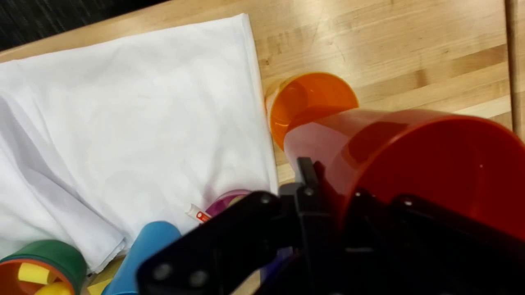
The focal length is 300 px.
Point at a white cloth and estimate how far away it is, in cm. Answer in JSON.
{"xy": [137, 105], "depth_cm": 40.9}
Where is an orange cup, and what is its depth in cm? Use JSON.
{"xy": [297, 105], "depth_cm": 29.0}
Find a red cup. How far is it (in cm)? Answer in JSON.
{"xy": [440, 156], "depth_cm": 17.9}
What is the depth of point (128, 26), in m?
0.387
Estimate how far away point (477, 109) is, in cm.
46.7
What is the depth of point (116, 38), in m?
0.389
